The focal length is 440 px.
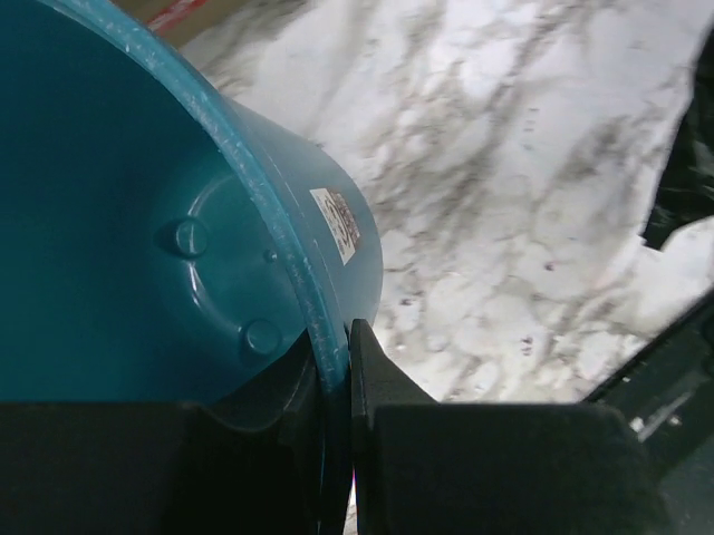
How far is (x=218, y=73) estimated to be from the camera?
1.270 ft

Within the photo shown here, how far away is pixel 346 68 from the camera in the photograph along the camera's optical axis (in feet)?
1.311

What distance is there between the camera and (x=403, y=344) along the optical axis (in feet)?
1.433

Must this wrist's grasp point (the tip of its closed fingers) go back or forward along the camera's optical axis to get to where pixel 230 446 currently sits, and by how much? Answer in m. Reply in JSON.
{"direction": "back", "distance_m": 0.107}

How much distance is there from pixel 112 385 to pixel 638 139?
50.0 cm

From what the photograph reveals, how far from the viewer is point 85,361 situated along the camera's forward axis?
0.177 metres

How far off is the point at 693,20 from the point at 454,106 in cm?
26.0

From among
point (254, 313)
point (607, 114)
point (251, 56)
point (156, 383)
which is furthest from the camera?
point (607, 114)

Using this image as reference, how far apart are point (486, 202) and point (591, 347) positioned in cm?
19.4

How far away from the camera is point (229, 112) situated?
9.3cm

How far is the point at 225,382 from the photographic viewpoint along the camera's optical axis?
20.7 centimetres

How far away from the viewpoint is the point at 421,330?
1.434 feet

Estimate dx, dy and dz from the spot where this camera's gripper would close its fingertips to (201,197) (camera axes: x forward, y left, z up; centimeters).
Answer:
(7.2, 7.4, 5.7)

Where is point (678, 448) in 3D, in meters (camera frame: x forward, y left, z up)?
(0.485, -0.357, -0.197)

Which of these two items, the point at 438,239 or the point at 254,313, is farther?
the point at 438,239

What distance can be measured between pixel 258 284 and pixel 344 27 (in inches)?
11.28

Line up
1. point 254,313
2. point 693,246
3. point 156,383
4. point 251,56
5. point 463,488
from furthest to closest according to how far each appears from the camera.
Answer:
point 693,246 > point 251,56 > point 254,313 > point 156,383 > point 463,488

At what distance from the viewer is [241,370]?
0.215 metres

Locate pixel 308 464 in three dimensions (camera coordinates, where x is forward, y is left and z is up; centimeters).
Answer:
(7.5, 0.9, -3.3)

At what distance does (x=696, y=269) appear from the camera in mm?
465

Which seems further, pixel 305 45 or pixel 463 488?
pixel 305 45

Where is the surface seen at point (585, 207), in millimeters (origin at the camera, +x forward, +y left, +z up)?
(442, -228, 66)

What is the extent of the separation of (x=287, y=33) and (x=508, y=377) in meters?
0.396

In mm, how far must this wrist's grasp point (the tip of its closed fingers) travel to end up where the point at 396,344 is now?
295

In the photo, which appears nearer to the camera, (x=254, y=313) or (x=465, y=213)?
(x=254, y=313)

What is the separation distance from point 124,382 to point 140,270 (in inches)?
2.09

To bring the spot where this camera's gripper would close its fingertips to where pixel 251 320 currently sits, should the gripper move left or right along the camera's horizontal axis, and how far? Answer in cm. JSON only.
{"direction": "left", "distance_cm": 5.0}
